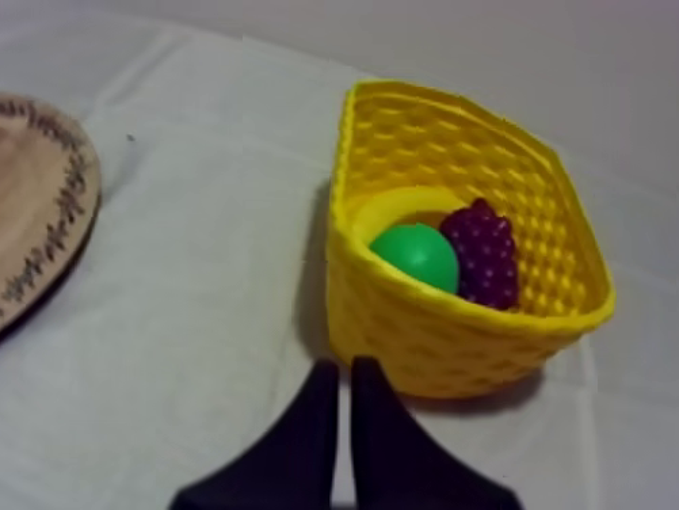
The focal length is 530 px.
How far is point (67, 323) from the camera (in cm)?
27.6
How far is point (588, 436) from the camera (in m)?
0.332
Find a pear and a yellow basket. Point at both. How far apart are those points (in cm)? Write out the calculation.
Pear: pixel (415, 255), depth ≈ 32.7 cm
Yellow basket: pixel (465, 339), depth ≈ 25.1 cm
Gap across the image ≈ 4.5 cm
Depth gap = 32.7 − 25.1 = 7.6 cm
Total distance = √(gap across the image² + depth gap²) = √(4.5² + 7.6²) = 8.8 cm
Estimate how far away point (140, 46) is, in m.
0.512
